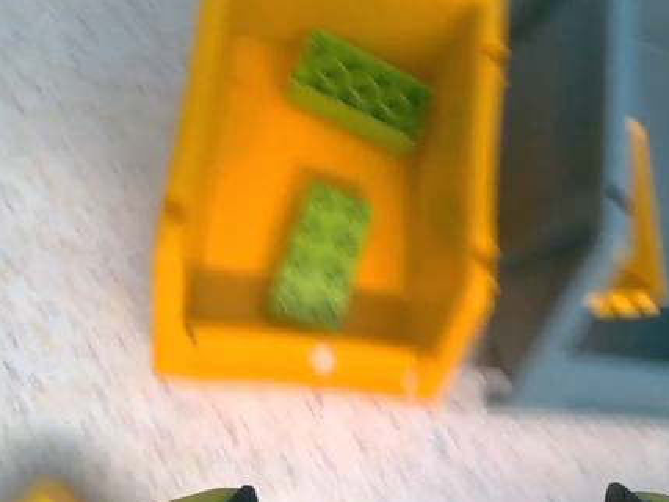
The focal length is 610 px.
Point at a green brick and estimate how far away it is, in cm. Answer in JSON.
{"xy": [342, 85], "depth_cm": 28.6}
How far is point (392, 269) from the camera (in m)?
0.303
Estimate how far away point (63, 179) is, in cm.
26.2
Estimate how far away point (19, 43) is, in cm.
26.4
